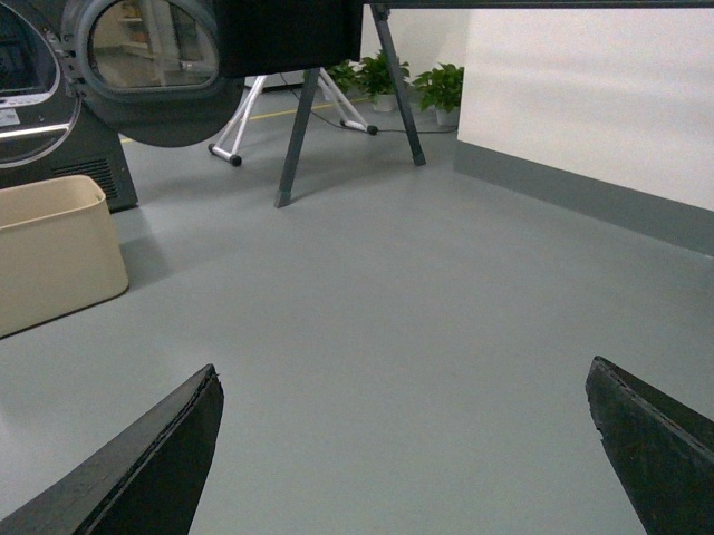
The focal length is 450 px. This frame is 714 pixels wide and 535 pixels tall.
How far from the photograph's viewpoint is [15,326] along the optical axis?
93.2 centimetres

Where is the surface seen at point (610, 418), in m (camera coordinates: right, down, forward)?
(0.052, 0.030, 0.091)

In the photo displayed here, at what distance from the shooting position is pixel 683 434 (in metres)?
0.073

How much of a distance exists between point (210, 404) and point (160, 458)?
19 millimetres

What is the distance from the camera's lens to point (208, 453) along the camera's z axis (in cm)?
9.2

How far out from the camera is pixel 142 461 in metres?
0.070

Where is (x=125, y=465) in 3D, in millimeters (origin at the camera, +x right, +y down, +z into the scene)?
(-36, 30, 68)

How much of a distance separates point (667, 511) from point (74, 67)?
151.1cm

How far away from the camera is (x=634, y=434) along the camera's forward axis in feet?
0.275

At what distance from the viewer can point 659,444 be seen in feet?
0.256

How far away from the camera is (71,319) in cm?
98.2

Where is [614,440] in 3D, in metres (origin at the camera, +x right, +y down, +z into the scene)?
(0.052, 0.034, 0.090)

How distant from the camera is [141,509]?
7.0 centimetres

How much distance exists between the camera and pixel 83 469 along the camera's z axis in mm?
69

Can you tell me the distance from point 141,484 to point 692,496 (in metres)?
0.089
